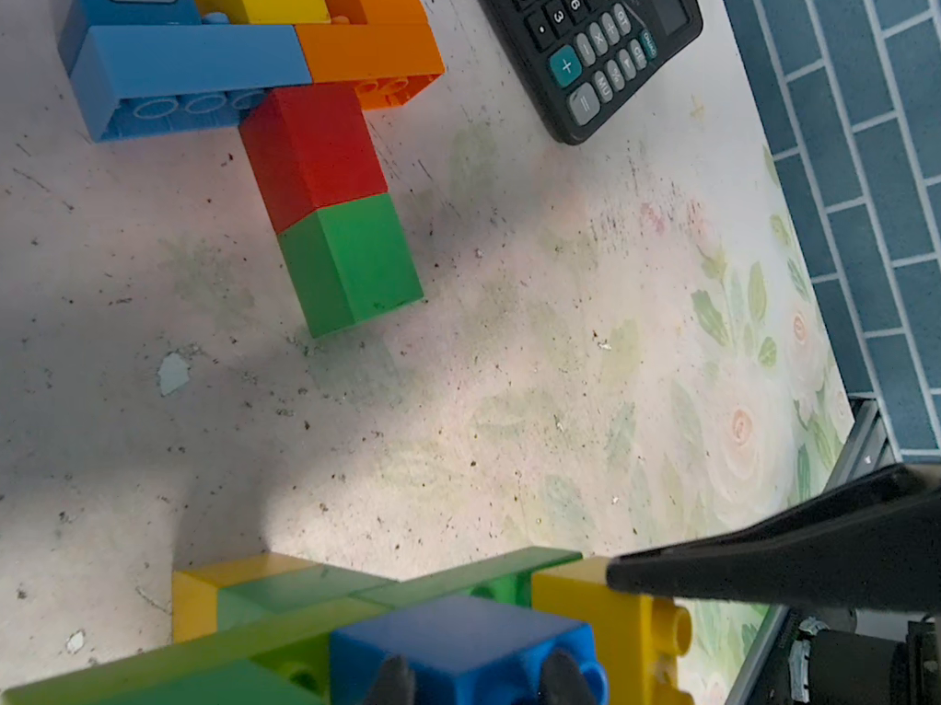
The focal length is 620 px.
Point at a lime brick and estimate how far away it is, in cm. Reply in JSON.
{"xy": [352, 269], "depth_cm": 20.8}
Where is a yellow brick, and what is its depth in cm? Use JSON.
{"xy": [640, 626], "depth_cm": 12.9}
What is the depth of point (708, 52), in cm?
49.7
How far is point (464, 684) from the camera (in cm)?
8.2
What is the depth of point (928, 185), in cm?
53.8
